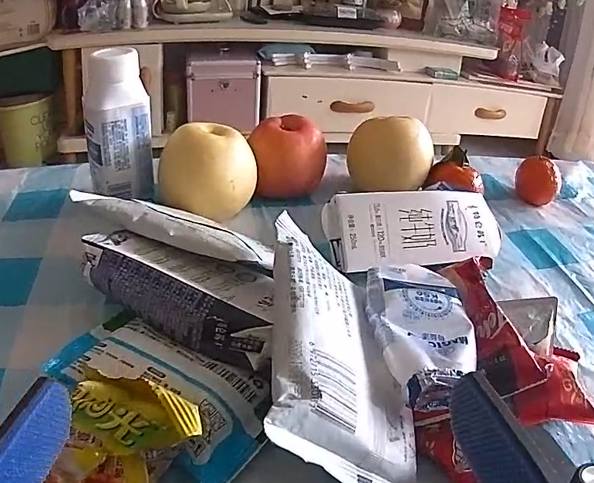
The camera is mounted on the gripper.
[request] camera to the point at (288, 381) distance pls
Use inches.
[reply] Close to 6.8 in.
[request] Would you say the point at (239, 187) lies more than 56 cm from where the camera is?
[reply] no
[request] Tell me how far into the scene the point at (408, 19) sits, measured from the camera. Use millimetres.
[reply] The point at (408, 19) sits about 1533 mm away.
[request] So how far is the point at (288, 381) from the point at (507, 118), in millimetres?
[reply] Around 1737 mm, point to point.
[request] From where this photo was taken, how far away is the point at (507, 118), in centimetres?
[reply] The point at (507, 118) sits about 162.5 cm away.
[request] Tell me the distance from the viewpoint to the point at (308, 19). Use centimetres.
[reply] About 140.7 cm.
